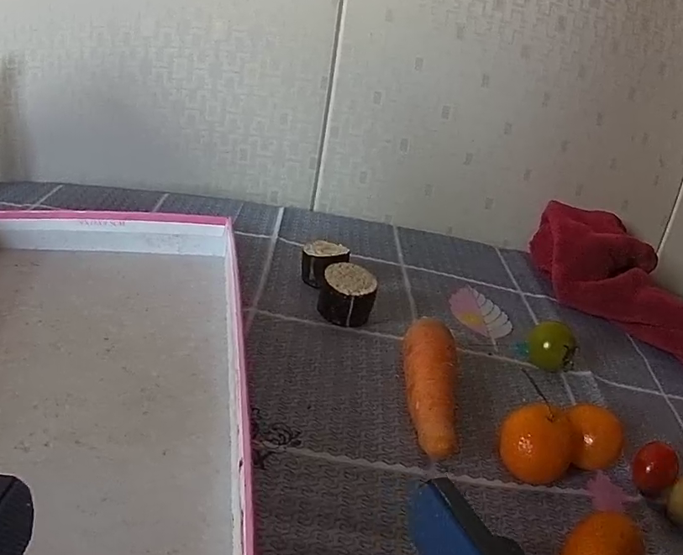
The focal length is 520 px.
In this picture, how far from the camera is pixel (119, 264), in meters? The camera is 0.323 m from pixel (119, 264).
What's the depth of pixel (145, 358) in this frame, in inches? It's 9.8 in away.
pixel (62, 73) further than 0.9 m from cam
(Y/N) N.
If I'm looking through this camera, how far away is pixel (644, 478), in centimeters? Depth: 23.1 cm.
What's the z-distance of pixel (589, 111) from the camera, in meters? Approximately 0.441 m.
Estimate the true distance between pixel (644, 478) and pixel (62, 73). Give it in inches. It comes to 21.2 in.
